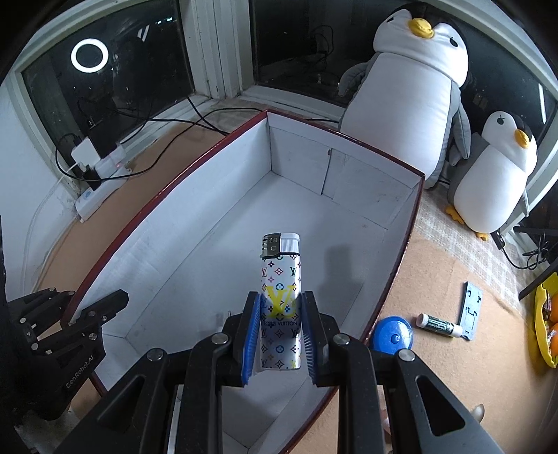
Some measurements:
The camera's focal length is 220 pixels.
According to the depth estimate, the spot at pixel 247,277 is 22.8 cm from the camera.
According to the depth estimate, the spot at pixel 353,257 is 23.8 cm from the camera.
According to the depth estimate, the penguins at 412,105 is 18.7 cm from the camera.
